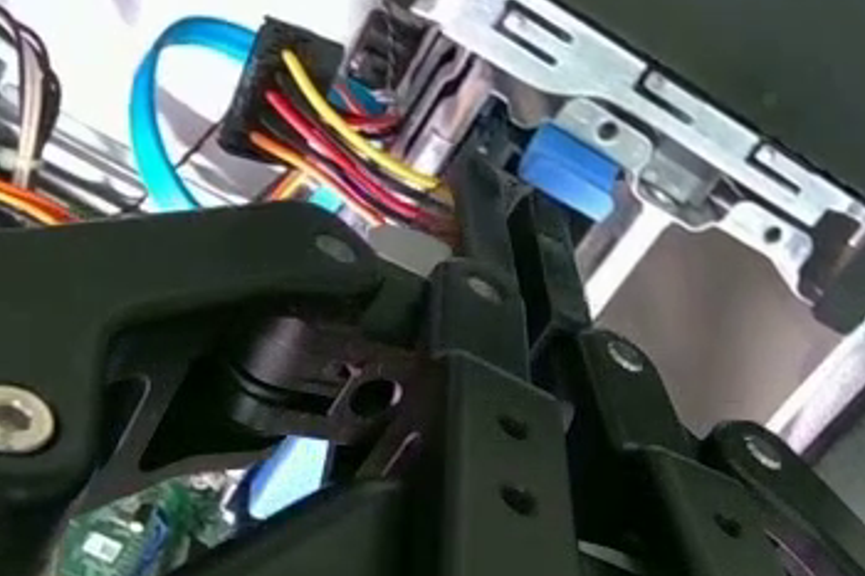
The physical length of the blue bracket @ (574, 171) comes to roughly 1.6 cm.
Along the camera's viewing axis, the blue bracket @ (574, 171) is 16.2 cm out.
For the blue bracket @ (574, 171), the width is 1.1 cm.
